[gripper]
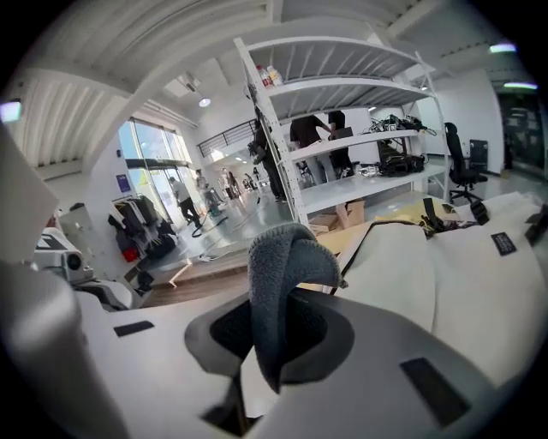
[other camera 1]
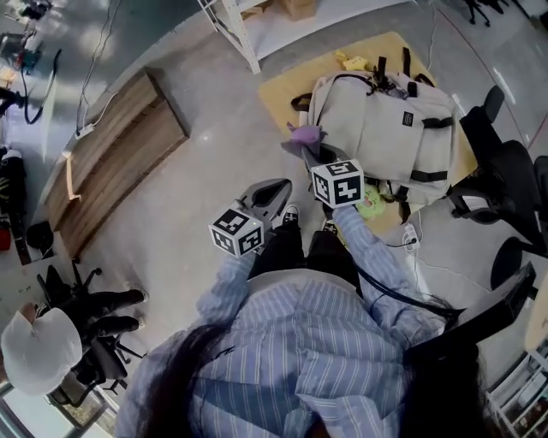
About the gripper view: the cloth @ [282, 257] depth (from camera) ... 6 cm
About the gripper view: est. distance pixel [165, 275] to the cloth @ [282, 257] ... 245 cm
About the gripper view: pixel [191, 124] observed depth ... 480 cm
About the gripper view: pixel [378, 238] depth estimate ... 20 cm
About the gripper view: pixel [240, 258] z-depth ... 147 cm
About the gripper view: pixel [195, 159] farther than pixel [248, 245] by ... 367 cm
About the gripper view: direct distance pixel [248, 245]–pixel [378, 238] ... 158 cm
